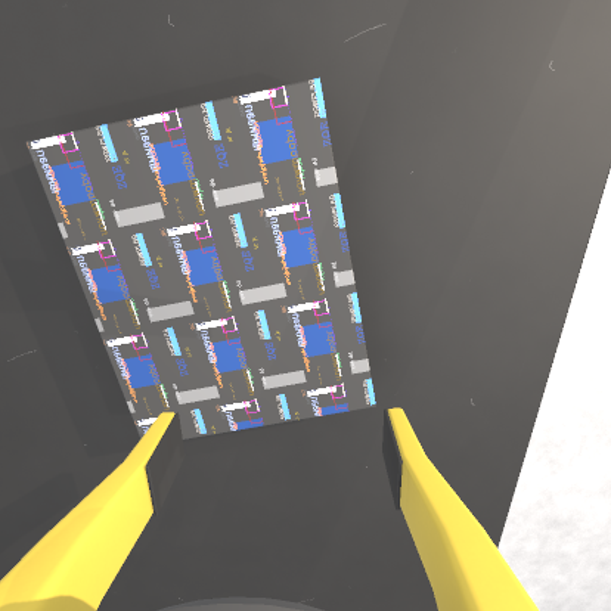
Q: How far does the camera sit from the box at (216, 259)?
A: 23.0 centimeters.
Q: How far is the spot at (315, 351) from where the picture was taken?
A: 24.1 centimeters.
Q: Where along the depth axis is the spot at (173, 377), counting from the camera?
A: 24.8 centimeters.
Q: What's the z-distance of the spot at (577, 154) from the camera?
A: 24.7 centimeters.
Q: Is it the spot at (3, 328) or the spot at (16, 49) that's farther from the camera?
A: The spot at (3, 328).
Q: Depth-wise, which is further back, the spot at (46, 393) or the spot at (514, 124)?
A: The spot at (46, 393).
